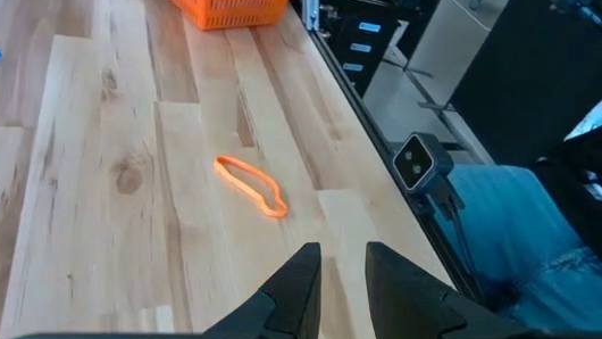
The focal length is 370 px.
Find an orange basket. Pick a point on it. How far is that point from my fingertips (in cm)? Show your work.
Where the fingertips would meet: at (347, 261), depth ≈ 11.0 cm
Orange basket: at (218, 7), depth ≈ 44.8 cm
Forward = object depth - fingertip depth = 44.8 - 11.0 = 33.8 cm
Right of the fingertips ≈ -12.6 cm
Down from the fingertips ≈ -25.0 cm
Total distance = √(forward² + right² + down²) = √(33.8² + (-12.6)² + (-25.0)²) = 43.9 cm
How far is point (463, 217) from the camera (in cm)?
53.6
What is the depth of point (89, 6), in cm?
42.3
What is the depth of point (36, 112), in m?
0.30
